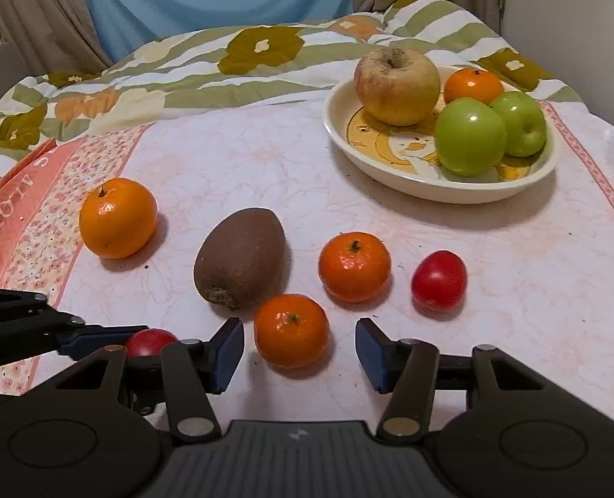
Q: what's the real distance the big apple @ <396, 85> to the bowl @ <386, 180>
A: 3.4 in
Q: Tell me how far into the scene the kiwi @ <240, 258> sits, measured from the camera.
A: 7.1 in
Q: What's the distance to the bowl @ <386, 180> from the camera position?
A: 8.6 in
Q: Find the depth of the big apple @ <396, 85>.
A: 9.5 in
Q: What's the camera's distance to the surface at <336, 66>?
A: 29.3 in
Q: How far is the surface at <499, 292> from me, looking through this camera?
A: 7.2 in
